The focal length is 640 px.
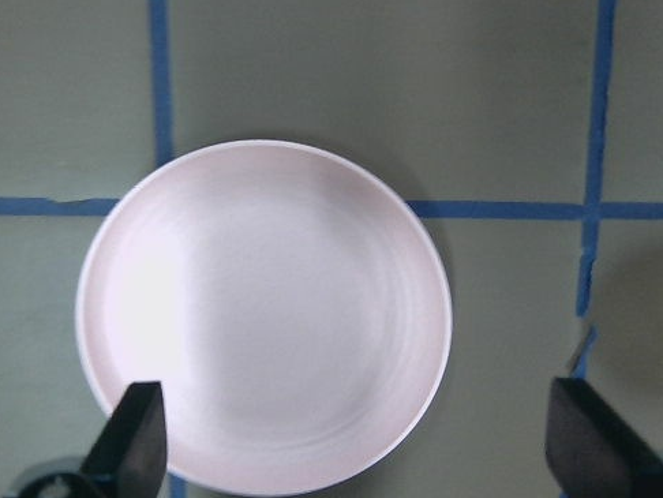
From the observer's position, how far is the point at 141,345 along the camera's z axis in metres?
0.353

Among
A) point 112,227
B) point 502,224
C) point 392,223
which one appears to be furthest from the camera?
point 502,224

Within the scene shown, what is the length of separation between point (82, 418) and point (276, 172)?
183mm

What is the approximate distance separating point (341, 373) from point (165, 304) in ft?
0.353

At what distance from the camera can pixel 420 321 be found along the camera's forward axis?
356mm

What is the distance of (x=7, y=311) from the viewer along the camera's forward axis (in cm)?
35.2

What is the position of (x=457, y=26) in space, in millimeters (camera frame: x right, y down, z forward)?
(68, -120, 346)

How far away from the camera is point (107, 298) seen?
339 mm

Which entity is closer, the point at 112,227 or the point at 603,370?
the point at 112,227

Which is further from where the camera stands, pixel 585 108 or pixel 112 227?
pixel 585 108

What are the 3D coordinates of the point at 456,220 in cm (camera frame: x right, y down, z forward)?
(7.1, -1.6, 36.5)

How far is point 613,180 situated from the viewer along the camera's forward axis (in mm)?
369

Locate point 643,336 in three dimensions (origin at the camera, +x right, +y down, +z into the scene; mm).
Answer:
(186, 52, 387)

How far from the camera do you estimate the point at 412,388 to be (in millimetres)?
359

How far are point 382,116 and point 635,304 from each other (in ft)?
0.613

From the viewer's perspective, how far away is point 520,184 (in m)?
0.364

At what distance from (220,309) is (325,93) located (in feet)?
0.435

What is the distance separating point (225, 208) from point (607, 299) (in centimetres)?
22.8

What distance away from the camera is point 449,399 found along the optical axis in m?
0.384

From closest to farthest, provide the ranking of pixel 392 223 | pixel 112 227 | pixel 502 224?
pixel 112 227 → pixel 392 223 → pixel 502 224

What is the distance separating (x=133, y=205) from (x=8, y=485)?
190 mm

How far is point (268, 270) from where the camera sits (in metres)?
0.356

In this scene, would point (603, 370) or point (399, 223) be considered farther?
point (603, 370)
